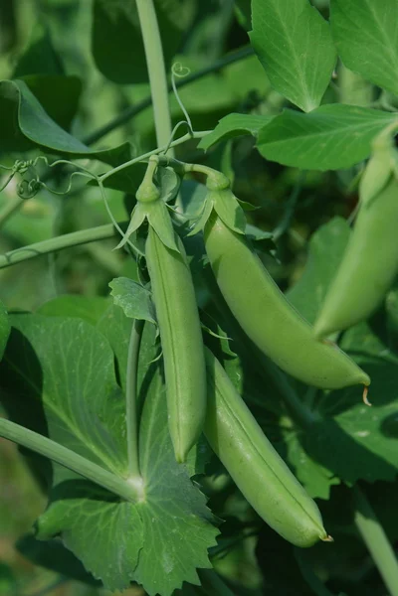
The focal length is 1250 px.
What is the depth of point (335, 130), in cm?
32.2
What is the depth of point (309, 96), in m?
0.35
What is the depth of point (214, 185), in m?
0.34
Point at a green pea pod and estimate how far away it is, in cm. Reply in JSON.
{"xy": [179, 341], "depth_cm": 33.3}
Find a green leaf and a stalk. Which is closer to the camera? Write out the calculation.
Green leaf: at (319, 267), depth: about 45.1 cm
Stalk: at (133, 398), depth: about 37.8 cm
Depths: 37.8 < 45.1
Closer to the camera: stalk
